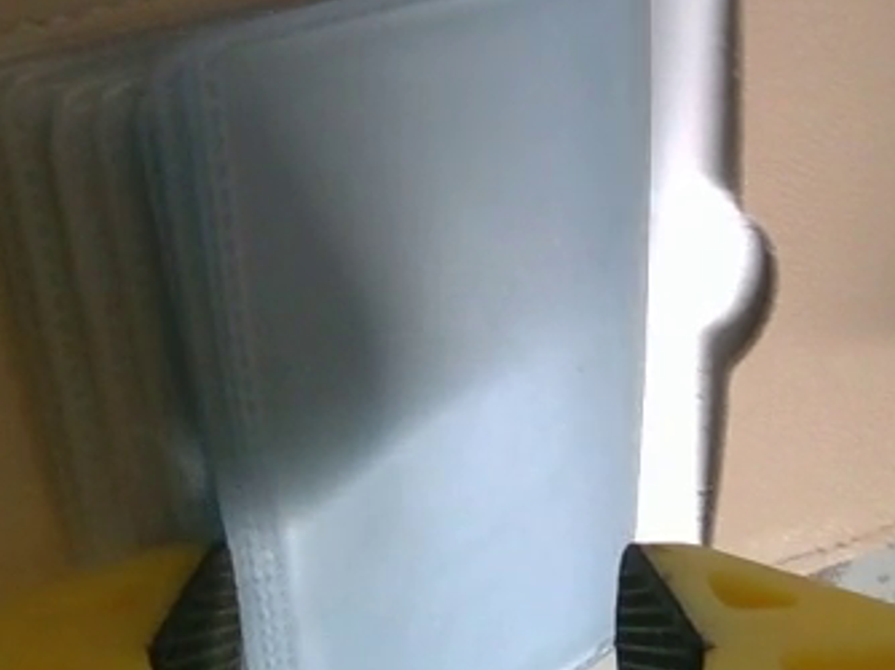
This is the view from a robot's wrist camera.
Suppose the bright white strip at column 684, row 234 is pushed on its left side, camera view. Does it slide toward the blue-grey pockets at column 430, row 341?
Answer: no
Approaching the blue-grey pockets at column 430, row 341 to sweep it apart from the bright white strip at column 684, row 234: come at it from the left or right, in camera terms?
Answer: right
